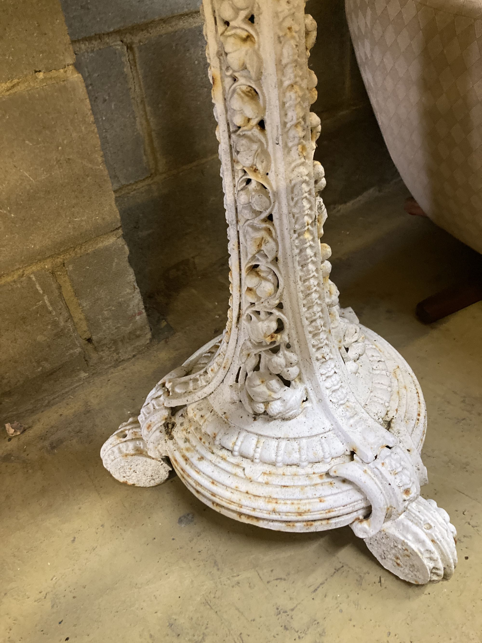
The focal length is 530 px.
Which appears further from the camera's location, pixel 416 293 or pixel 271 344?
pixel 416 293

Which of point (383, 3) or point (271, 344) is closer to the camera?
point (271, 344)

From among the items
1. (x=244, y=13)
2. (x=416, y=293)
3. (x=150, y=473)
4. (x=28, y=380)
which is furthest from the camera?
(x=416, y=293)

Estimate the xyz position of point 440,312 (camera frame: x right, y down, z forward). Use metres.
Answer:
(0.49, -0.02, 1.29)

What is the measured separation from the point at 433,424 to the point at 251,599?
0.50 meters

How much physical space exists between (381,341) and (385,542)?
1.22 ft

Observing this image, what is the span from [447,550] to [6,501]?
80 cm

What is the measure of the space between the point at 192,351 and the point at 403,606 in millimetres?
716

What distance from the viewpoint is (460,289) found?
1.32 m

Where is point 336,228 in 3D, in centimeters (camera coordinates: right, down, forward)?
(31, -30, 168)

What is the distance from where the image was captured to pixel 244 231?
2.34ft

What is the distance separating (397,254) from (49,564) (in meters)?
1.19

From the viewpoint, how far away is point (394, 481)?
0.77m

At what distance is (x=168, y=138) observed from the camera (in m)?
1.29

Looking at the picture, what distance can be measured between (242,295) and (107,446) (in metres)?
0.41

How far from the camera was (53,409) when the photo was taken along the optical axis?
1.20 m

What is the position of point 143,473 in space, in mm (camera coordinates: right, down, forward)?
(-184, 286, 989)

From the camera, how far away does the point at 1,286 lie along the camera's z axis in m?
1.04

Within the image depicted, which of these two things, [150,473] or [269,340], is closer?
[269,340]

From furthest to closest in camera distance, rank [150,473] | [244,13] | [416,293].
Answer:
[416,293] → [150,473] → [244,13]

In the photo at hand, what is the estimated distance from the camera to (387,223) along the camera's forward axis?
66.1 inches

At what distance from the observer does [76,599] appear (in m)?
0.86

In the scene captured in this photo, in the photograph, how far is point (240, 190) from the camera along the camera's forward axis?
0.68 meters
